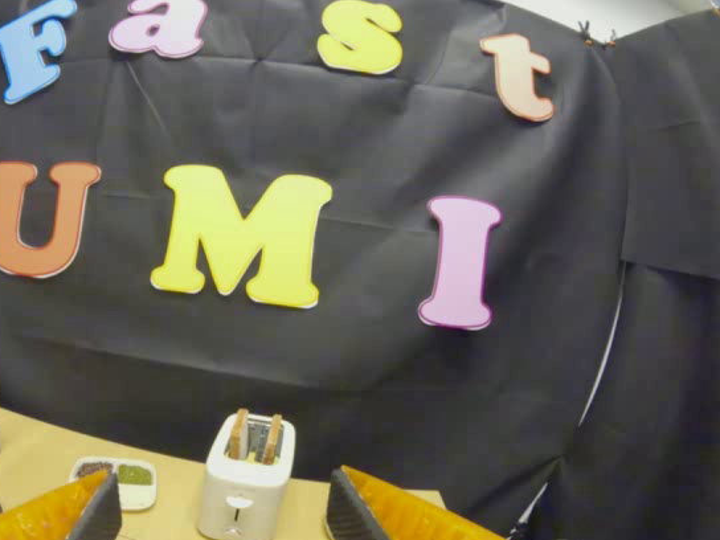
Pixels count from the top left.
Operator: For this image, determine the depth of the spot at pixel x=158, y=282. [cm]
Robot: Maybe 82.2 cm.
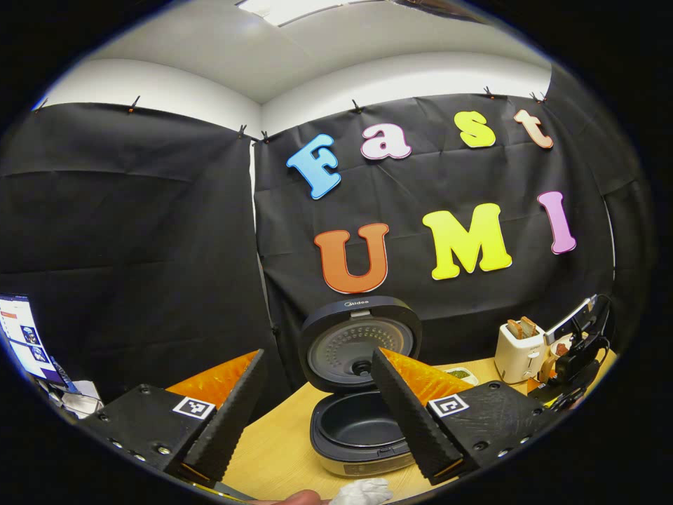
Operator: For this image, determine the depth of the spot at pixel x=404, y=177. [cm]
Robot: Maybe 84.0 cm.
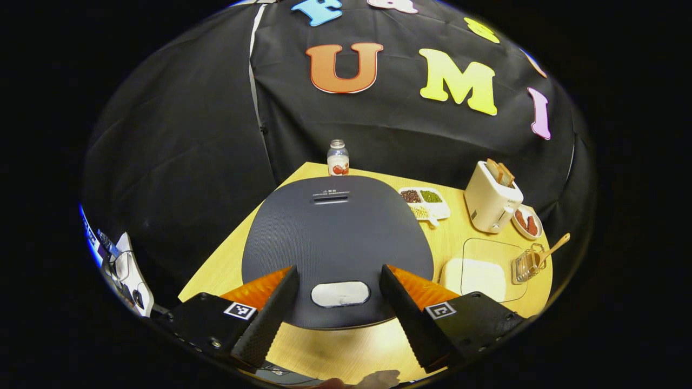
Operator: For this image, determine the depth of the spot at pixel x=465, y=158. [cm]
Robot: Maybe 54.6 cm.
